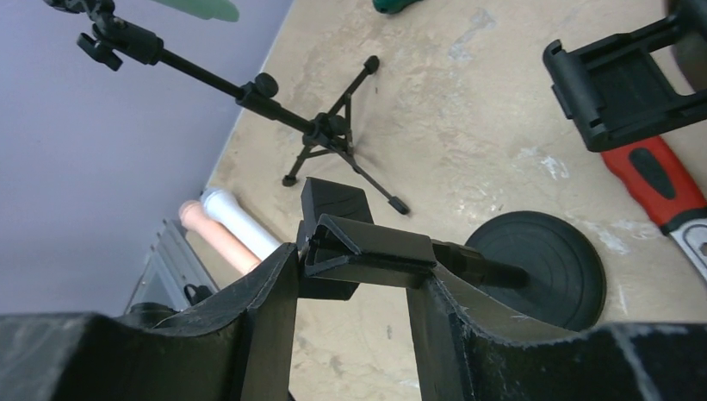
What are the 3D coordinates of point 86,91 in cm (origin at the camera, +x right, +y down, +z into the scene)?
(-38.8, -15.8, 54.4)

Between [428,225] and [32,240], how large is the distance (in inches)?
24.37

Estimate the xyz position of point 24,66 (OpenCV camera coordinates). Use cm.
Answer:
(-43.2, -17.5, 49.3)

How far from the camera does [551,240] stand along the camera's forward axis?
0.278m

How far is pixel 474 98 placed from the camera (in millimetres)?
362

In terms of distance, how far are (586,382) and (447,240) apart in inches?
12.47

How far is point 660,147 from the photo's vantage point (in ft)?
0.812

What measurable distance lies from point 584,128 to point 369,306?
0.281 m

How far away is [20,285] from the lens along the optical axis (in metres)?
0.601

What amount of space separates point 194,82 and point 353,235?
0.624m

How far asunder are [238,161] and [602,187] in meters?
0.501

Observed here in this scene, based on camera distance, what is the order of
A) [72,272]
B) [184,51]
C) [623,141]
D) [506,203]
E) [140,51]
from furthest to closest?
1. [72,272]
2. [184,51]
3. [506,203]
4. [140,51]
5. [623,141]

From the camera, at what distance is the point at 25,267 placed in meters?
0.595

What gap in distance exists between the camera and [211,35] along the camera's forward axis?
616 millimetres

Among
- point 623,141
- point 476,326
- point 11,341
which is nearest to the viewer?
point 11,341

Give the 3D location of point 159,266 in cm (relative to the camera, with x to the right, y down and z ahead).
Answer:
(-35.8, 12.1, 68.9)

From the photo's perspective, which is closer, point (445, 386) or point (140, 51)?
point (445, 386)

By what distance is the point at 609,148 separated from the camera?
156mm

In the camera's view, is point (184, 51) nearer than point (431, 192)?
No

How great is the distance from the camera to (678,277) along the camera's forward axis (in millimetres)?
237

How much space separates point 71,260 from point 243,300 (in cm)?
71.6

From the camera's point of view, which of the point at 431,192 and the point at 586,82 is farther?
the point at 431,192

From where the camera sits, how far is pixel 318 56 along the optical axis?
1.756 feet
